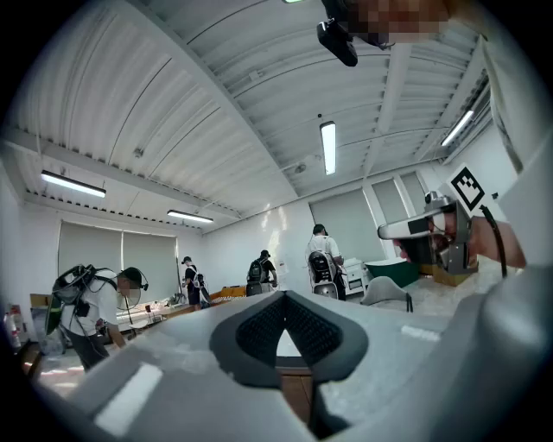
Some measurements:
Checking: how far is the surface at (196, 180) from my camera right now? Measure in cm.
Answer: Somewhere near 204.5 centimetres.
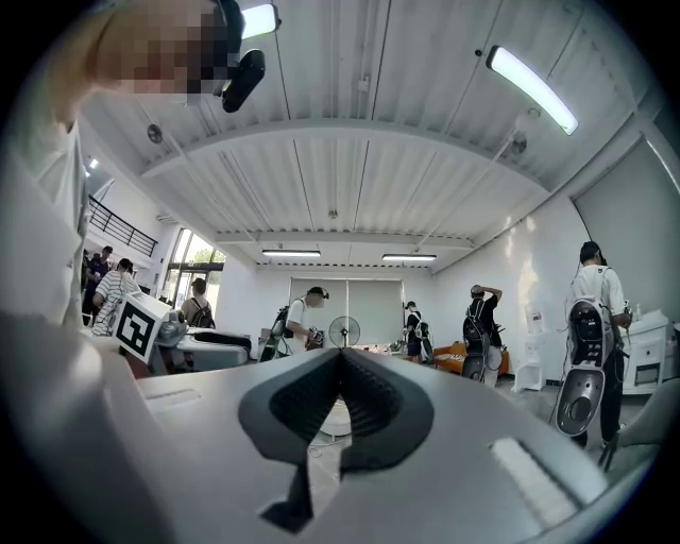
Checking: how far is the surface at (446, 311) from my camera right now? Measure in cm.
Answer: Somewhere near 385.7 centimetres.
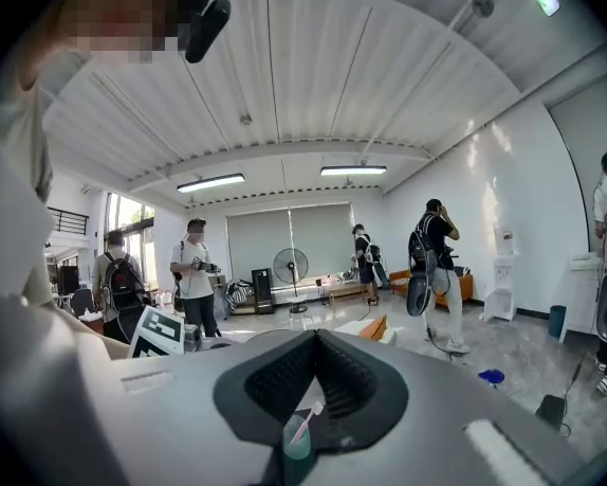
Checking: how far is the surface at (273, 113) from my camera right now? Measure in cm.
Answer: Somewhere near 156.0 centimetres.
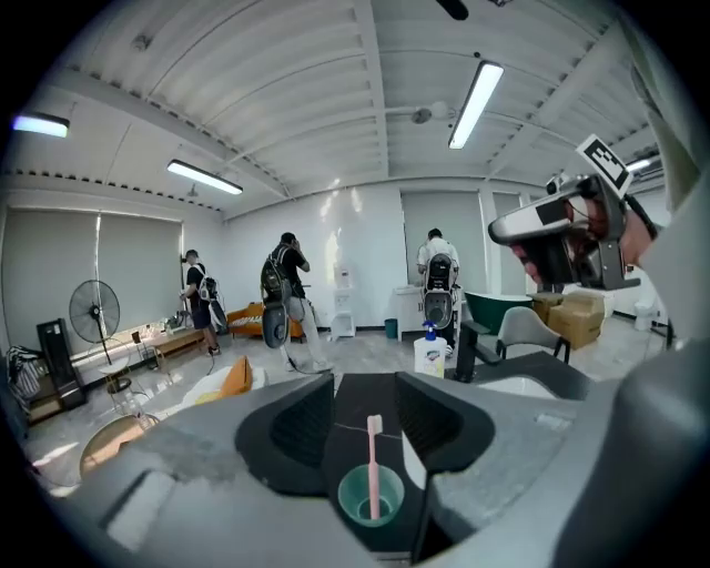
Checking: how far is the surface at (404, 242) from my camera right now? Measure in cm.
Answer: Somewhere near 267.1 centimetres.
